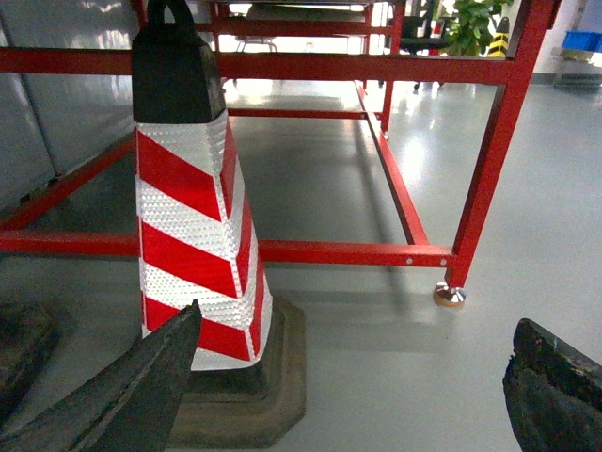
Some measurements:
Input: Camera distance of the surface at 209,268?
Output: Approximately 56.7 cm.
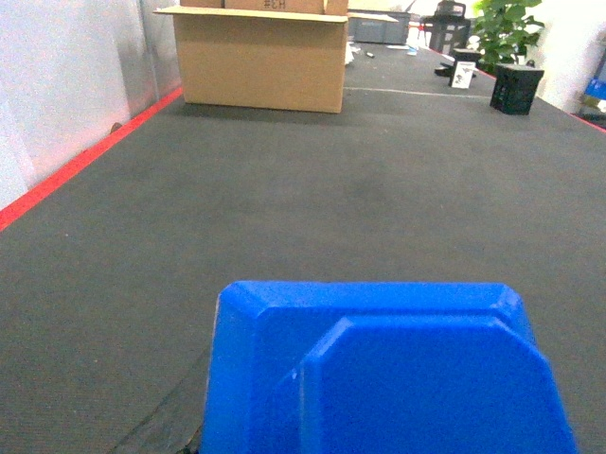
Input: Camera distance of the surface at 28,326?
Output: Approximately 38.7 cm.
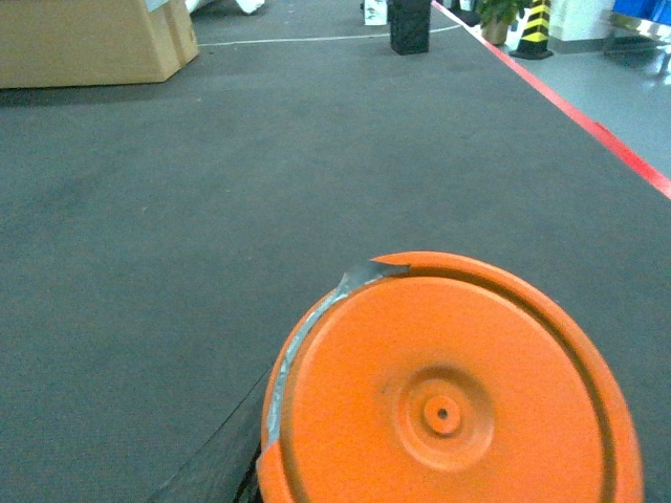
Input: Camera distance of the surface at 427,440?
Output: Approximately 6.8 cm.
